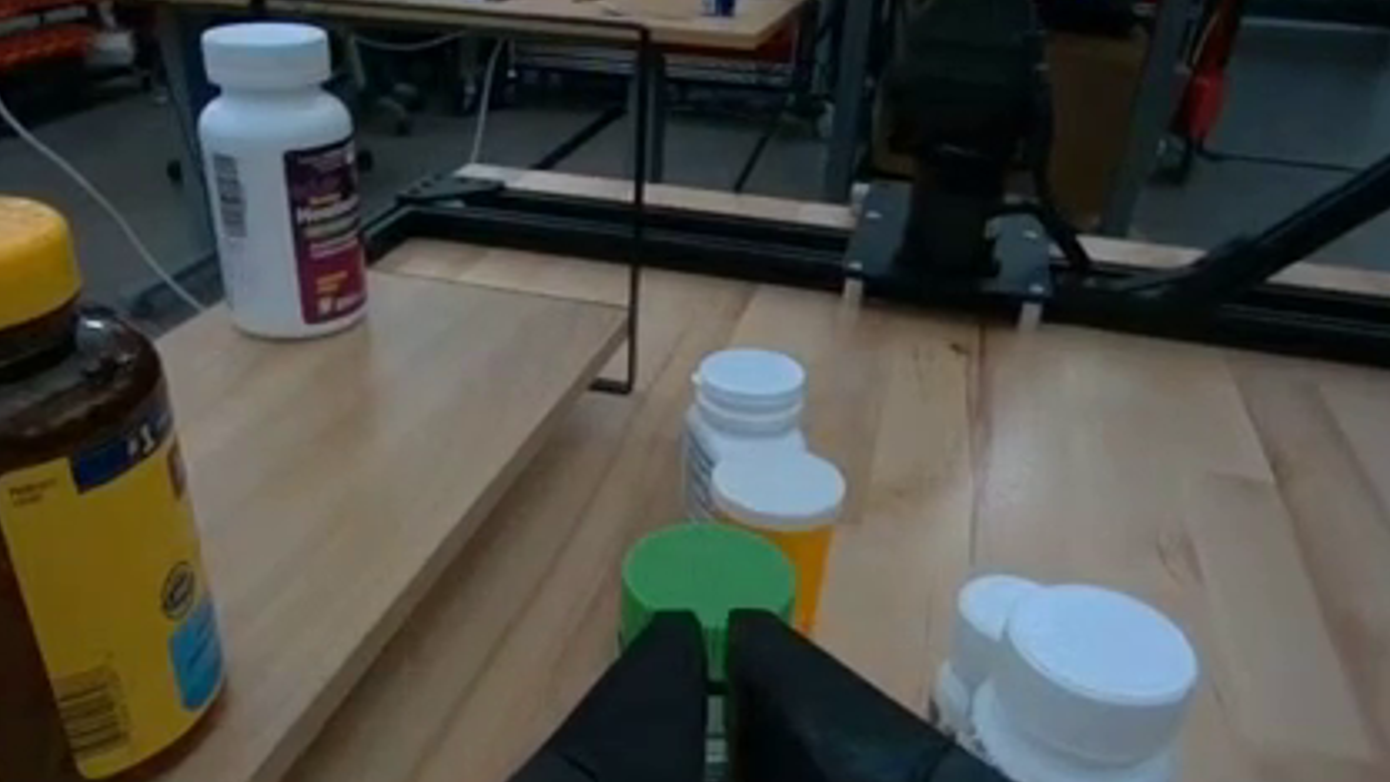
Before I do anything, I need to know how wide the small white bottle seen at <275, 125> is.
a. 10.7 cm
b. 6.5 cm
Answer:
b.
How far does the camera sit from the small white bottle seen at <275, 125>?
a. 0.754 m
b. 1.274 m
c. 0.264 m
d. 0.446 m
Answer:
d.
